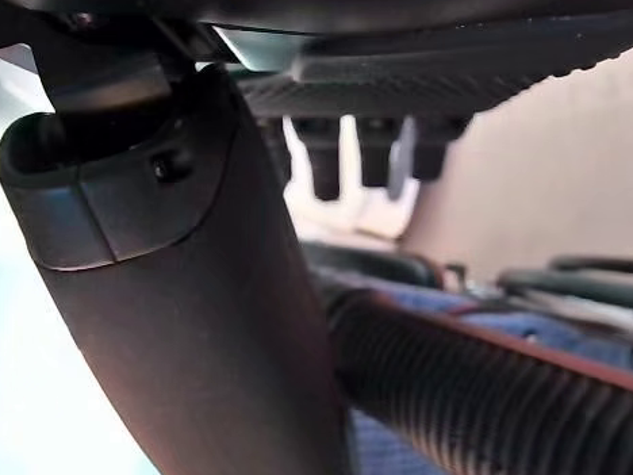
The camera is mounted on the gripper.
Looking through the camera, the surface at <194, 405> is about 2.7 in away.
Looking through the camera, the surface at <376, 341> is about 3.0 in away.
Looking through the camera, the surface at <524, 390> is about 2.3 in away.
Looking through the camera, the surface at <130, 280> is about 2.4 in away.
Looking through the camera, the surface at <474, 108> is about 3.3 in away.
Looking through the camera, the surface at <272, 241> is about 2.7 in away.
